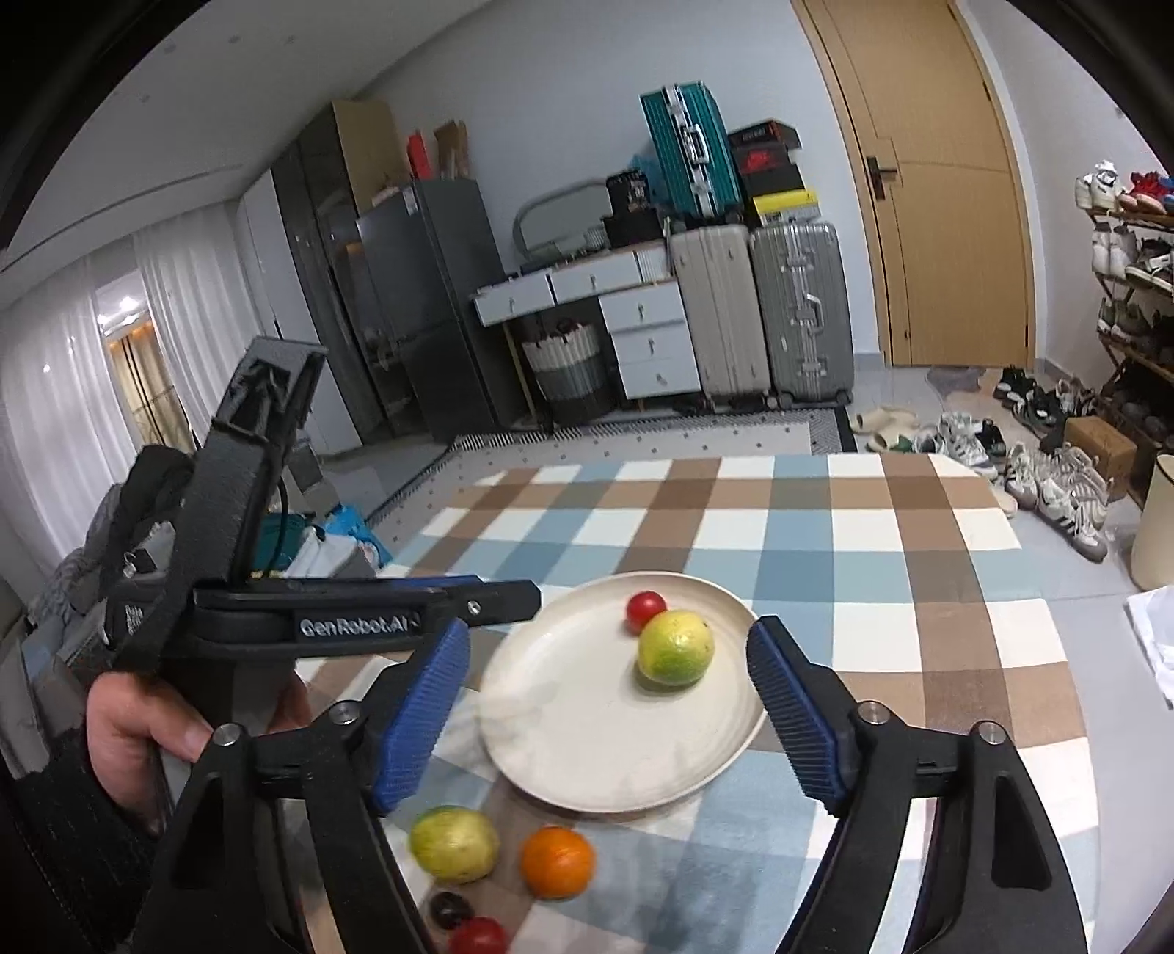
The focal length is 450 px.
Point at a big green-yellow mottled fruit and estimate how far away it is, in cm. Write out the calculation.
Pixel: (674, 654)
Opposite edges: (637, 648), (714, 648)
Apparent span = 714 - 637 = 77 px
Physical span ≈ 4.8 cm
Depth = focal length · physical span / apparent span = 450 · 4.8 / 77 = 28.1 cm
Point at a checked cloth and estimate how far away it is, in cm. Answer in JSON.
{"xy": [894, 568], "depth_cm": 31.5}
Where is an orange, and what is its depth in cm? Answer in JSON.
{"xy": [556, 856], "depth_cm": 17.1}
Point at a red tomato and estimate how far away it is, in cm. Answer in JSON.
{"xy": [646, 604], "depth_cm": 31.9}
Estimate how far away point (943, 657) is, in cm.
23.1
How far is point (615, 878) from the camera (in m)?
0.180
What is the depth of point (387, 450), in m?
2.765
